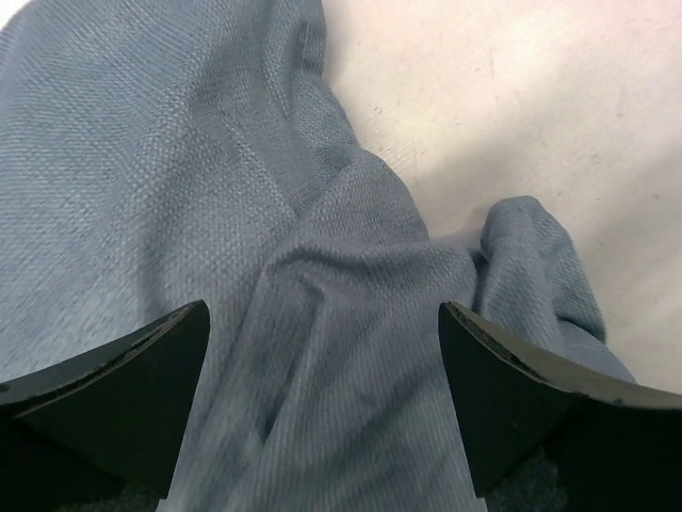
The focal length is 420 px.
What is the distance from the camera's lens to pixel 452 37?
0.314 meters

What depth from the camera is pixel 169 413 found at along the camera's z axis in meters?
0.116

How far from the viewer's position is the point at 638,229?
0.317m

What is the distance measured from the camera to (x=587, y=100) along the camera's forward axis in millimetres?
310

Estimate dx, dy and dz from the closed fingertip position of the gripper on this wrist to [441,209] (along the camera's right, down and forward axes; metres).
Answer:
(0.085, -0.057, 0.179)

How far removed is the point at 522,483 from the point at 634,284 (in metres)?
0.308

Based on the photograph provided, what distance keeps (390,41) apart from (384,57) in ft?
0.041

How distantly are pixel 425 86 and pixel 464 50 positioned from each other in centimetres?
3.8

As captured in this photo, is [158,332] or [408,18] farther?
[408,18]

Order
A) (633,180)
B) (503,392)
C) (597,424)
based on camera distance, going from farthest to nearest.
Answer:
1. (633,180)
2. (503,392)
3. (597,424)

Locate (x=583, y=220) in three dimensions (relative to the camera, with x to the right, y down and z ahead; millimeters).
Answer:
(188, -31, 320)

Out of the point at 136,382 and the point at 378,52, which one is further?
the point at 378,52

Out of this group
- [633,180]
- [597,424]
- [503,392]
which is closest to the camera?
[597,424]

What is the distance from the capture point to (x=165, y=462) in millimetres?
113

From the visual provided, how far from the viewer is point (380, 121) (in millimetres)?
325

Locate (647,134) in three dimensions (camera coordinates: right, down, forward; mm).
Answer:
(230, -94, 309)

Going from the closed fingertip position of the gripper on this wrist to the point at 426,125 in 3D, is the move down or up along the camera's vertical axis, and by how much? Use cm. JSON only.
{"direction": "up", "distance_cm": 12.2}

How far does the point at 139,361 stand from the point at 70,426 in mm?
25

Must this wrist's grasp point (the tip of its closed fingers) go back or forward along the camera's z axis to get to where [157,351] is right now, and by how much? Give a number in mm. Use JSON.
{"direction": "back", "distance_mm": 42}

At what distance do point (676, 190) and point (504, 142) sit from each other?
13.3 centimetres

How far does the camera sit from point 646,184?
1.027 ft

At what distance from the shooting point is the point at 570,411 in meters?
0.065

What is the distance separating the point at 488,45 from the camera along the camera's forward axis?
0.312 meters

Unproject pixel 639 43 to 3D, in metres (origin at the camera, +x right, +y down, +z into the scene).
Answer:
(0.220, -0.159, 0.303)

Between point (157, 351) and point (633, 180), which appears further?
point (633, 180)

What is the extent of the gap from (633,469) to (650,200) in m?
0.334

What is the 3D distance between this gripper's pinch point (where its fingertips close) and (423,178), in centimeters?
20.8
